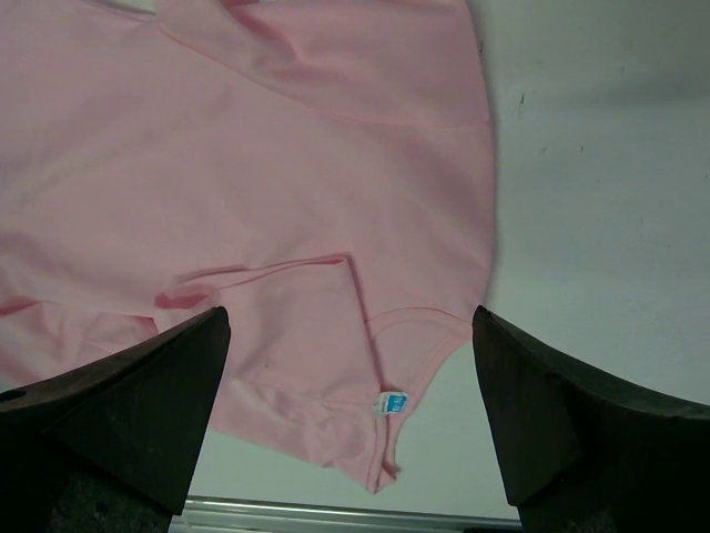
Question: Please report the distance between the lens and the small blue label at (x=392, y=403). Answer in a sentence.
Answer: It's 13.9 in away.

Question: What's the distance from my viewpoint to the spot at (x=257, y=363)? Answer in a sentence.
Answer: It's roughly 13.9 in from the lens.

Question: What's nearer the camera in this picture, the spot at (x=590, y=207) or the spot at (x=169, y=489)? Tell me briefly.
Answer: The spot at (x=169, y=489), by the look of it.

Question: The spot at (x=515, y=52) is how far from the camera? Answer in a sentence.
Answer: Its depth is about 8.8 in.

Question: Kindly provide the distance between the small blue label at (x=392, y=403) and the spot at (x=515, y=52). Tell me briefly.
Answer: Best guess: 10.4 in.

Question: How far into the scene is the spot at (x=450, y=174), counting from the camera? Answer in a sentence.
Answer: The camera is 10.1 in from the spot at (x=450, y=174).

